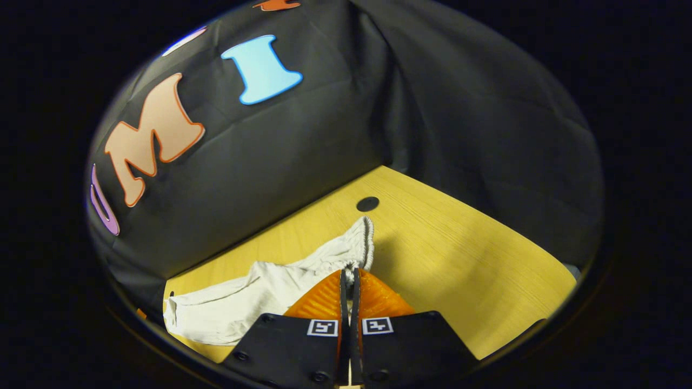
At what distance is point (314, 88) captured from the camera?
1.066ft

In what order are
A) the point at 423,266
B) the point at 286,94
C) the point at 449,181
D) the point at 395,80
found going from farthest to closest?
the point at 449,181
the point at 395,80
the point at 286,94
the point at 423,266

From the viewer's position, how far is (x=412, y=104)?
0.442 meters

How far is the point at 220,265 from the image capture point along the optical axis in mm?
394

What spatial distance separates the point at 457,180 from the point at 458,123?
0.231 meters

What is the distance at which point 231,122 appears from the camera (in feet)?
0.920

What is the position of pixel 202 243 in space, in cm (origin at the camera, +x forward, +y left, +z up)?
(37.7, 44.5, -15.6)

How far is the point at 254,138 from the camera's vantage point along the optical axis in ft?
1.068

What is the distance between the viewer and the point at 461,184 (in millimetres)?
525

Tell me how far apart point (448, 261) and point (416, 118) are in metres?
0.484

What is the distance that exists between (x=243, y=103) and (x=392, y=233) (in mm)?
451

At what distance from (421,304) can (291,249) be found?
1.027ft

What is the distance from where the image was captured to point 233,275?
352mm

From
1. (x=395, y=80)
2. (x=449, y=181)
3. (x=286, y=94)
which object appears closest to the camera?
(x=286, y=94)

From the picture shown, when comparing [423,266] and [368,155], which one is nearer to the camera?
[423,266]

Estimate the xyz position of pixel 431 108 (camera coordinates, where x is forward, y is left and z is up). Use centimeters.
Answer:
(44.7, -27.6, 33.4)

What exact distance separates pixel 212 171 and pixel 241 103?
18.8 centimetres

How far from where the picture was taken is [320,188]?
1.641ft

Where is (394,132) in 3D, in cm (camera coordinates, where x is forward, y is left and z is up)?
(50.6, -15.5, 24.2)

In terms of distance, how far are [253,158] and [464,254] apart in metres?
0.483

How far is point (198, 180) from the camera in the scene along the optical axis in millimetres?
298
